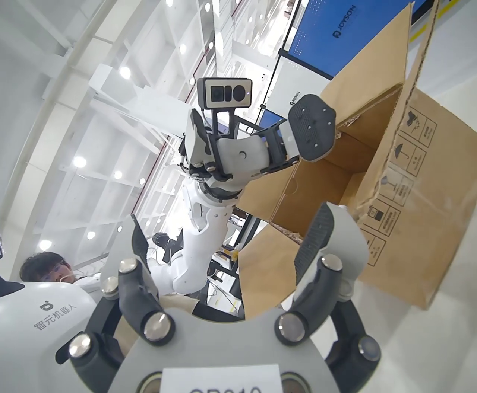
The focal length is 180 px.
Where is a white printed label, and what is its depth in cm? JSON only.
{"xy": [264, 378], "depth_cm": 4.9}
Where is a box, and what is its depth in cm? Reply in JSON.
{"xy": [401, 165], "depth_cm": 19.3}
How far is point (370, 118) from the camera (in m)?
0.27
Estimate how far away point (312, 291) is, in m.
0.07
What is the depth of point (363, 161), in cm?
40.4
